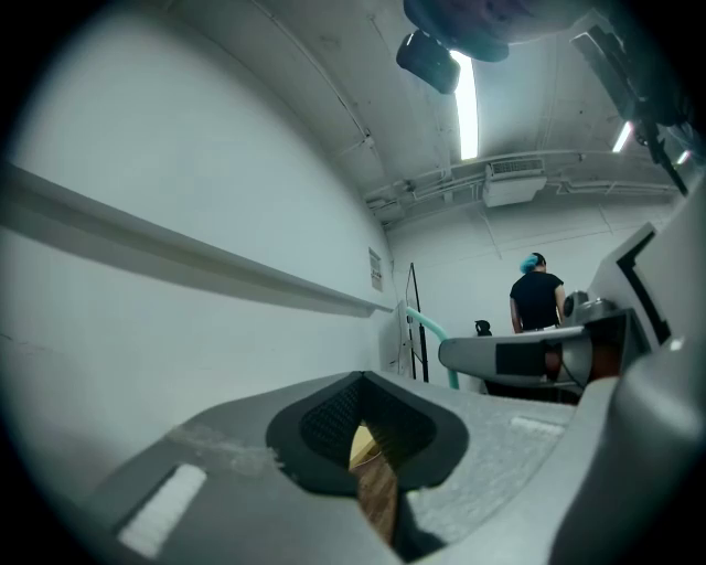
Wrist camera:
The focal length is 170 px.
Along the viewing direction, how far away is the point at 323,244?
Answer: 1.29m
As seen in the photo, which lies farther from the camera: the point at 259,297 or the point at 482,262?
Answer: The point at 482,262
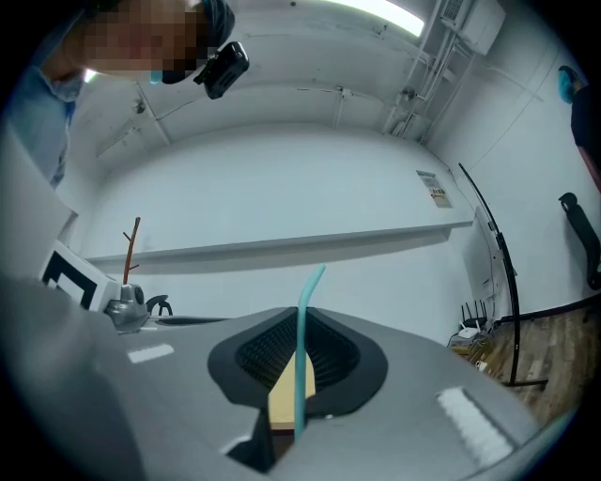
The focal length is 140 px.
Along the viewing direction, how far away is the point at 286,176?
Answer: 1.16m
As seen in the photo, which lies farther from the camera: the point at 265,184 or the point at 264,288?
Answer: The point at 265,184
